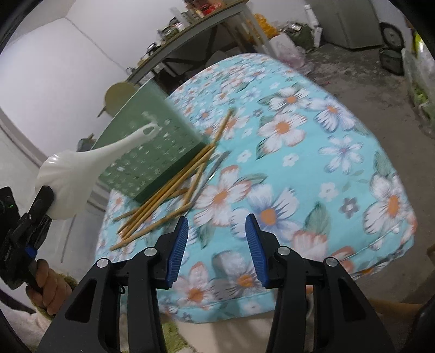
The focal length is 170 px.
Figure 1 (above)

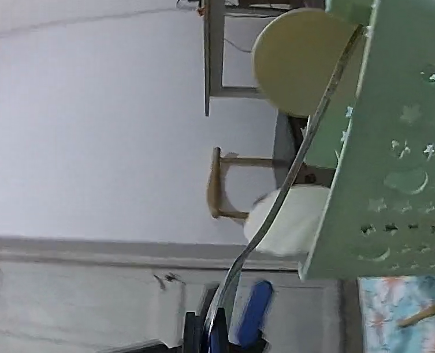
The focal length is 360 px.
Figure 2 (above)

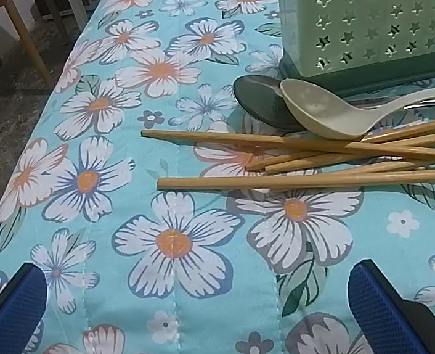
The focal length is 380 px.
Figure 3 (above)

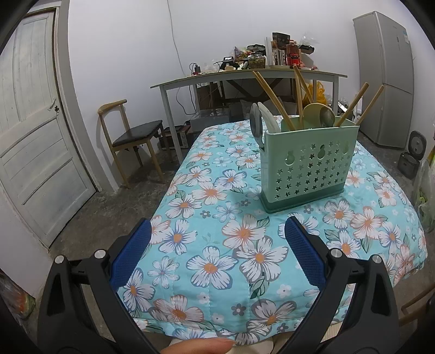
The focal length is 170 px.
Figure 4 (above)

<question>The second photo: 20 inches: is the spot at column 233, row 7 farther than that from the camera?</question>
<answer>Yep</answer>
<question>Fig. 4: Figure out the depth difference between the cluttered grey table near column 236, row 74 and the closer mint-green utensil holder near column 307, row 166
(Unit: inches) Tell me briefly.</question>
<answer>Close to 23.0 inches.</answer>
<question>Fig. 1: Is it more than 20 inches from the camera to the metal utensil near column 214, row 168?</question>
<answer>Nope</answer>
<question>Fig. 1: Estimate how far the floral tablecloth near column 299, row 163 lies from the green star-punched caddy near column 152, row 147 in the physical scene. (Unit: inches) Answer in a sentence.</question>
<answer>My estimate is 7.8 inches.</answer>
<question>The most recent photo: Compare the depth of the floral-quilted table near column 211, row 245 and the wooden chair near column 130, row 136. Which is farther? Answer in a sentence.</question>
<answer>The wooden chair is further away.</answer>
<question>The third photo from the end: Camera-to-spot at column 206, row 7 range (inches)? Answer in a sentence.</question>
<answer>The depth is 35.0 inches.</answer>
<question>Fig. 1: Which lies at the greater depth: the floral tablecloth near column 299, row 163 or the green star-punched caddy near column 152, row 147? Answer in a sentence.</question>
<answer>The more distant is the green star-punched caddy.</answer>
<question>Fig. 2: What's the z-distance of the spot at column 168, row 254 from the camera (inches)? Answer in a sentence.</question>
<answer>The spot at column 168, row 254 sits about 66.6 inches away.</answer>
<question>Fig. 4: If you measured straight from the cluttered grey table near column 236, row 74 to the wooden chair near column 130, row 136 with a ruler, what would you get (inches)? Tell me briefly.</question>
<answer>~34.2 inches</answer>
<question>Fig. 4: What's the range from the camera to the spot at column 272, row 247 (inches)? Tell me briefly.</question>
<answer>Close to 8.4 inches.</answer>
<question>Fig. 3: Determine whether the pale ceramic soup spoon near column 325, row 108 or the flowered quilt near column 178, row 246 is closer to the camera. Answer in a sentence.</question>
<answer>That's the flowered quilt.</answer>
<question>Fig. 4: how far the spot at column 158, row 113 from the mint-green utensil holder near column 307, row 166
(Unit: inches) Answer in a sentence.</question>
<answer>The distance is about 73.2 inches.</answer>
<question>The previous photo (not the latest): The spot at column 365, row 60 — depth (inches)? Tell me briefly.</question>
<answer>Looks like 9.6 inches.</answer>
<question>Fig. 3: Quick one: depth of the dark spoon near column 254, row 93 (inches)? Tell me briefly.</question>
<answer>Roughly 9.0 inches from the viewpoint.</answer>
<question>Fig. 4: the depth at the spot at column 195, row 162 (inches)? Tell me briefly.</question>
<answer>Estimated at 17.2 inches.</answer>
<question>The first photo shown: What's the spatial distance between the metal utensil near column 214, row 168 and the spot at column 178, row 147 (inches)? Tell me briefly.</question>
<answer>About 2.6 inches.</answer>
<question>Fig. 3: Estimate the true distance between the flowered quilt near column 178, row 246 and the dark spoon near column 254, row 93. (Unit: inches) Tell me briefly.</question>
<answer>Best guess: 4.0 inches.</answer>
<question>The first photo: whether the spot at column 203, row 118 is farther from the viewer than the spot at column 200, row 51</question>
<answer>Nope</answer>
